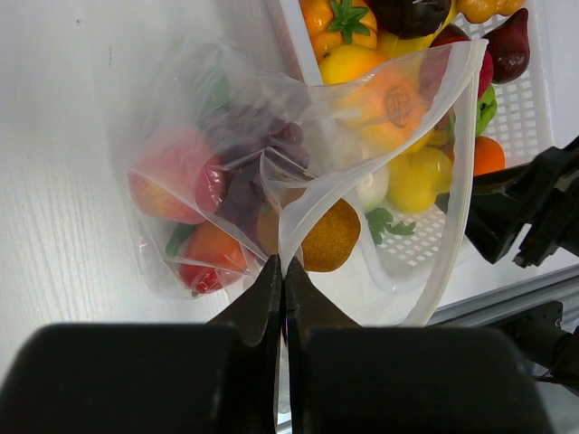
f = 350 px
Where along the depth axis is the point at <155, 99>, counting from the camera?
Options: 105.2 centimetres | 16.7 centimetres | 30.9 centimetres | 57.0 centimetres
30.9 centimetres
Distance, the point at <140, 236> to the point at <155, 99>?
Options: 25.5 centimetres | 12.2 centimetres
12.2 centimetres
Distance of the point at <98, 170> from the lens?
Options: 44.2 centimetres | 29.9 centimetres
29.9 centimetres
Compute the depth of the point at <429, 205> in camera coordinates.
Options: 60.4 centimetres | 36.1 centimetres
36.1 centimetres
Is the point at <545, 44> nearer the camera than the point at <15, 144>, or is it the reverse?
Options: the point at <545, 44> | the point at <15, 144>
the point at <15, 144>
